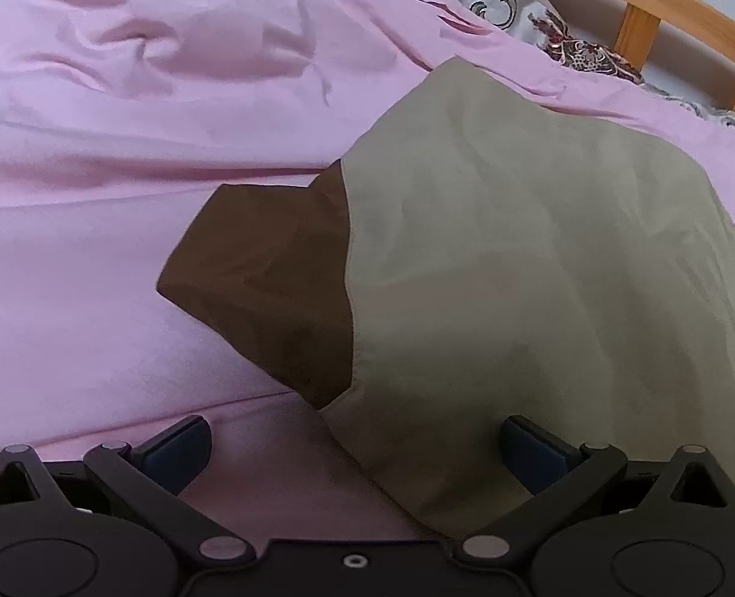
(1) What is the distance between the camera and the surface at (177, 520)? Tell me briefly.
Solution: About 2.5 inches from the camera.
(2) What's the depth of the large beige garment at (531, 270) in this frame? Tell me briefly.
Solution: It's 8.0 inches away.
(3) depth of the brown sleeve at (267, 282)
Tell me briefly.
Solution: It's about 6.6 inches away.
(4) Please report the distance between the lens and the pink bedsheet at (51, 198). Tell me briefly.
Solution: Somewhere near 6.4 inches.
(5) Estimate the distance that separates the large beige garment at (531, 270) and the brown sleeve at (267, 282). Tell me briefly.
Solution: About 4.8 inches, straight-line.
